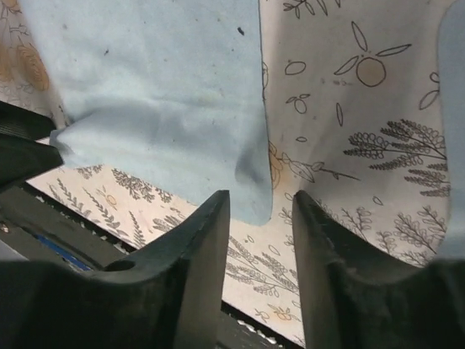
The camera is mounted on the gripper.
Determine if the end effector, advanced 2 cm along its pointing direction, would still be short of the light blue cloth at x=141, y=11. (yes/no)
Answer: yes
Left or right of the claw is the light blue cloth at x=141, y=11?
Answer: left
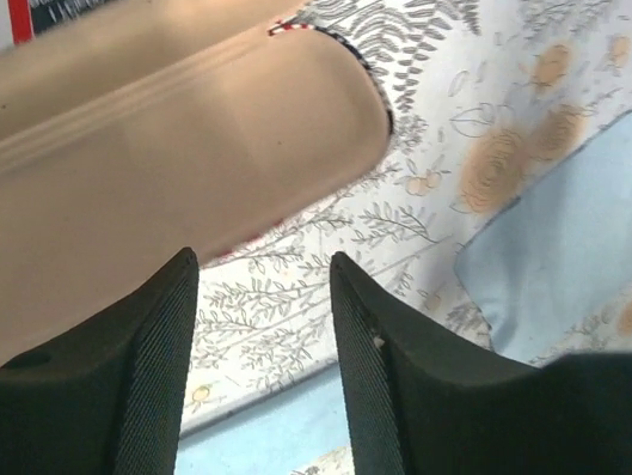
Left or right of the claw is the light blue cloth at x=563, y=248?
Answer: right
